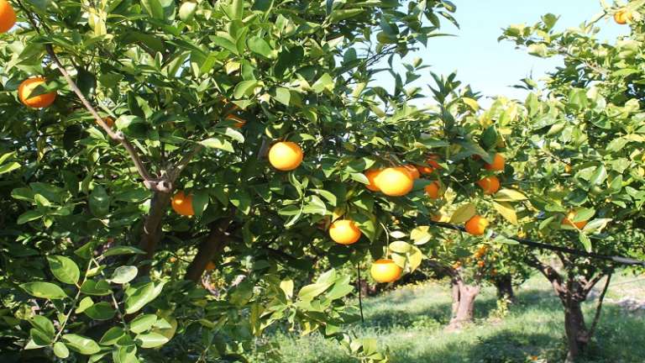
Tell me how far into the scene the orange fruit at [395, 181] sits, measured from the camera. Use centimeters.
About 167.2 centimeters from the camera.
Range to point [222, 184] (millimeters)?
The depth is 1723 millimeters.
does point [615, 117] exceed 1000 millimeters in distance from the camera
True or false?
True
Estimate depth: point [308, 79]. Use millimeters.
Approximately 1530 millimeters.
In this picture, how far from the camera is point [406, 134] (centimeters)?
I'd say 172.0 centimeters.
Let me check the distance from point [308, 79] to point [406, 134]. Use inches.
That's roughly 11.1 inches.
